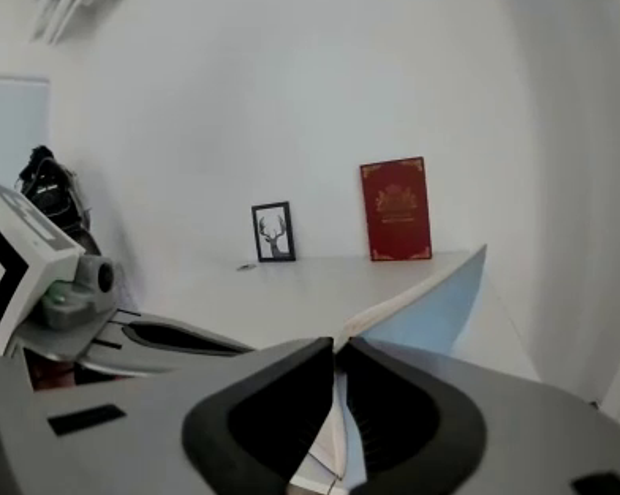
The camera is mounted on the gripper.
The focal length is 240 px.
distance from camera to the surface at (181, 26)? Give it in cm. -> 80.8
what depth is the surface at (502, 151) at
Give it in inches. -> 18.1
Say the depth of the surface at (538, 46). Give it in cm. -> 32.1
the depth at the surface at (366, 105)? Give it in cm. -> 58.6
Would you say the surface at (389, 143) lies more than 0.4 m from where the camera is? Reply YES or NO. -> YES
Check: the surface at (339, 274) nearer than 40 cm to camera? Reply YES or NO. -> NO
